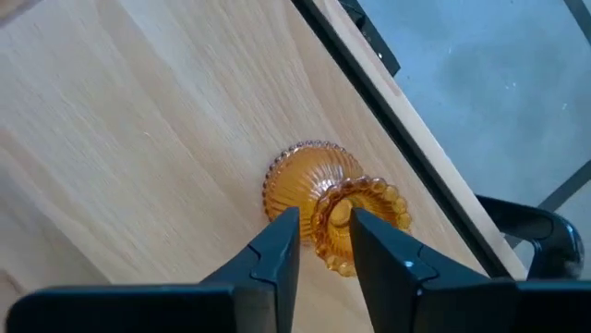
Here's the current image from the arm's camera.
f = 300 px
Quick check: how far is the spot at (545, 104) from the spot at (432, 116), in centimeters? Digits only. 49.8
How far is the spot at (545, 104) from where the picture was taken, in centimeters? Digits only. 118.1
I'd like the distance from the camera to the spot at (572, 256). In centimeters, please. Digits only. 22.9
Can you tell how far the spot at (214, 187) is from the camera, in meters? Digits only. 0.187
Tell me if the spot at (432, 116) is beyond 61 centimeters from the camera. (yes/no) Yes.
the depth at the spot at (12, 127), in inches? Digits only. 6.6
